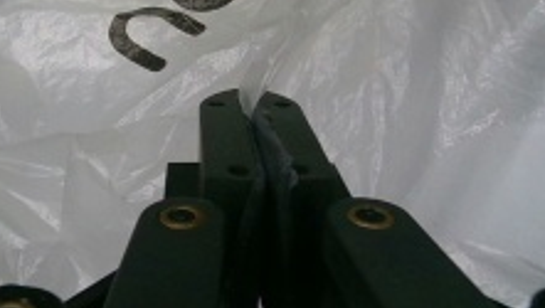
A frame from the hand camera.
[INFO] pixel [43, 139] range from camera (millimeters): 168
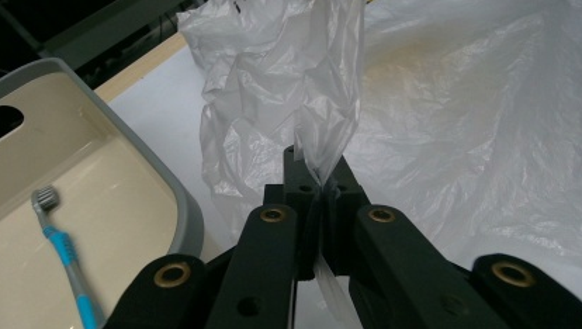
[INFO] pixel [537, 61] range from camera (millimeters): 237
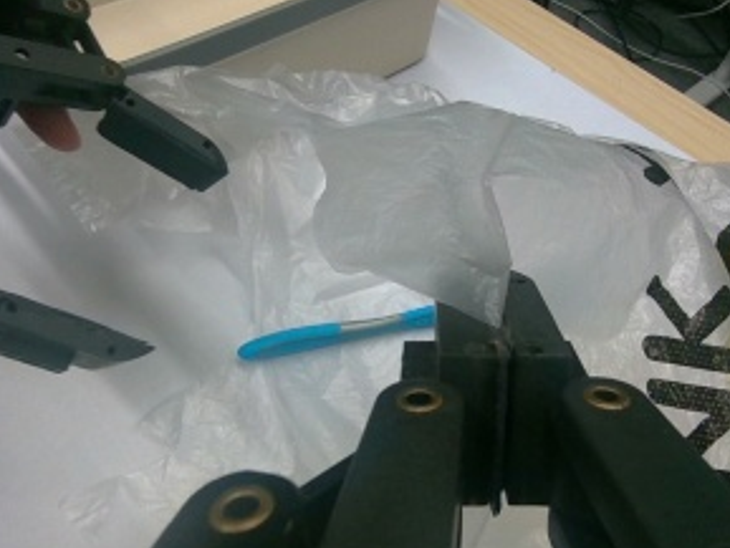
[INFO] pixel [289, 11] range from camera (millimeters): 282
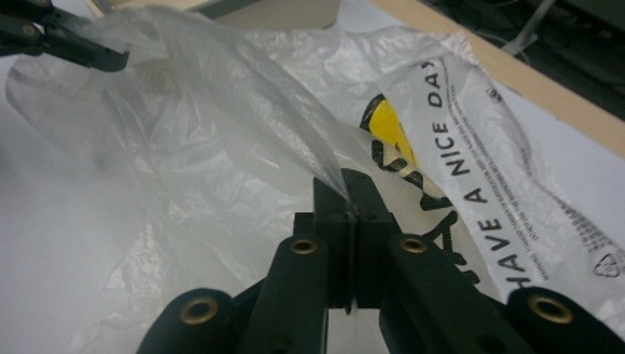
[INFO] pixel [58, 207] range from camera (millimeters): 250
